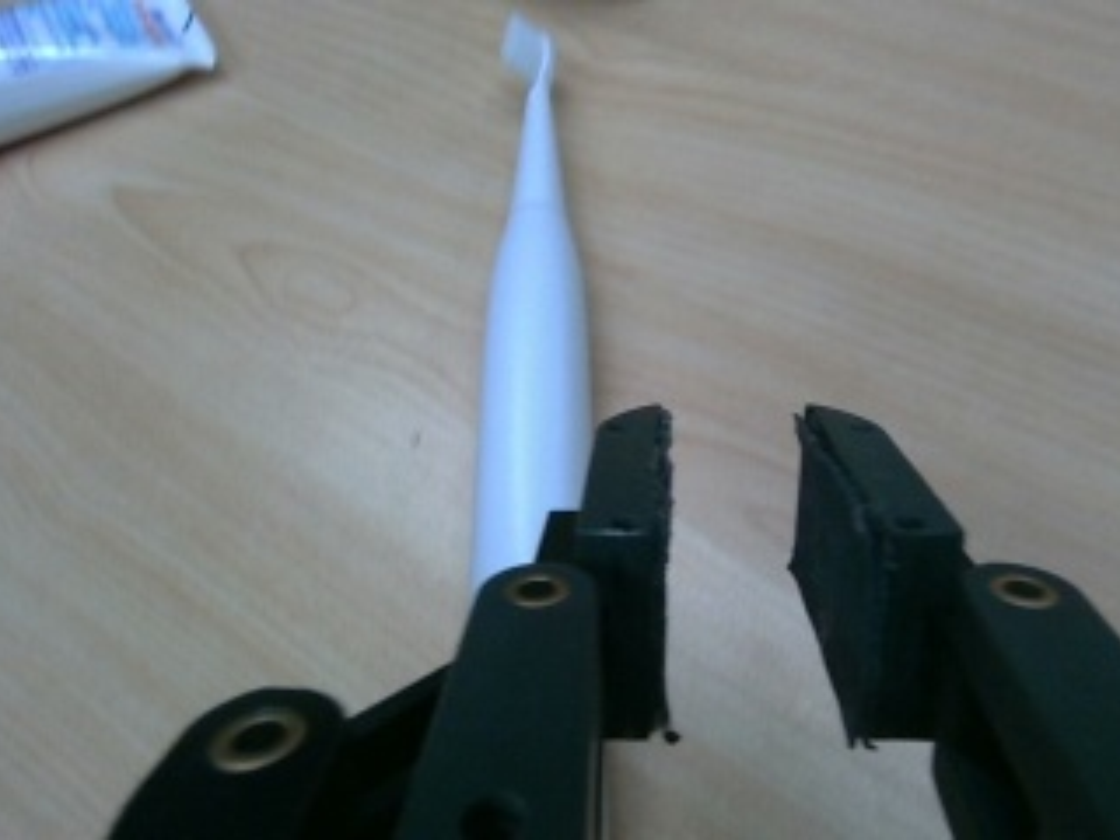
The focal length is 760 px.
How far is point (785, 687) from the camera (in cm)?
14.8
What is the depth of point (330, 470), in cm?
18.0
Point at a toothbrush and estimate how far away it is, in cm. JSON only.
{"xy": [537, 344], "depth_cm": 17.2}
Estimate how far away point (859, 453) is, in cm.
9.0
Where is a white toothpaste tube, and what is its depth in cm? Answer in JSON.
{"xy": [43, 61], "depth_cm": 24.2}
